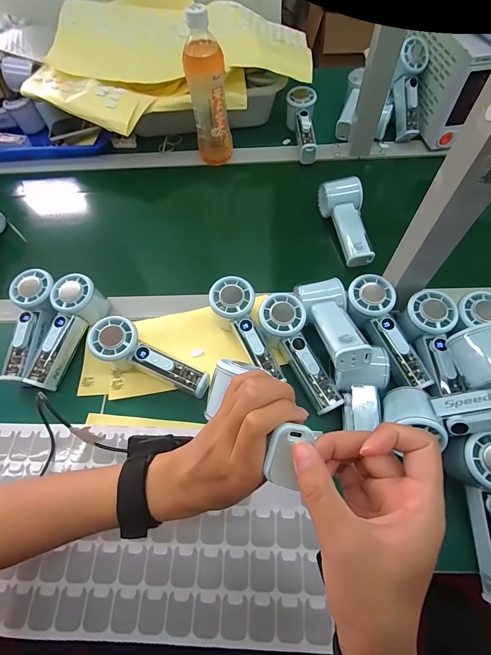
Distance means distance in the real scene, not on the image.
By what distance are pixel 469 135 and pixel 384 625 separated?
13.29 inches

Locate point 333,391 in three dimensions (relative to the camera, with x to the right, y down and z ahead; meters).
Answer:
(0.105, 0.077, 0.388)

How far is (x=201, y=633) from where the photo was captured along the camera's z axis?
309 mm

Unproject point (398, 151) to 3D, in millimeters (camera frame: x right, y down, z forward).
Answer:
(287, -329, 610)

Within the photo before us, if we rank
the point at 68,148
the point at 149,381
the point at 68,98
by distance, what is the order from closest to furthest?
the point at 149,381 → the point at 68,98 → the point at 68,148

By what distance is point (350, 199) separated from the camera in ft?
1.71

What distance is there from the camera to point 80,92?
587 mm

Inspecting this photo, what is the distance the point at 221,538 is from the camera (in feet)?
1.12

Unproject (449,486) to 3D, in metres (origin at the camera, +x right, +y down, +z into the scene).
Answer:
(0.227, 0.177, 0.362)

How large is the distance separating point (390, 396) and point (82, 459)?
0.37 metres

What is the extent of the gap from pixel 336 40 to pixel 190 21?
76.35 inches

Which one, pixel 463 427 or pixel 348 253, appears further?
pixel 348 253

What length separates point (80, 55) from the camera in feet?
2.04

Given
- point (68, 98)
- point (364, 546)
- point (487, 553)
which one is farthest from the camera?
point (68, 98)

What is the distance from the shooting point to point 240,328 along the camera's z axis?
41.1 centimetres

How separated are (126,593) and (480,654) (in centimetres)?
100.0

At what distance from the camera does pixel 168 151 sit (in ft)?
2.16

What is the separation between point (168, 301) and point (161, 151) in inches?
14.15

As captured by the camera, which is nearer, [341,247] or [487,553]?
[487,553]

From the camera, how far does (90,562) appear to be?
0.33 metres

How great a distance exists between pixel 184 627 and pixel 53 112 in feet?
2.89

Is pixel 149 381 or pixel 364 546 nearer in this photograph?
pixel 364 546

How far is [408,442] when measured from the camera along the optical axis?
0.627ft
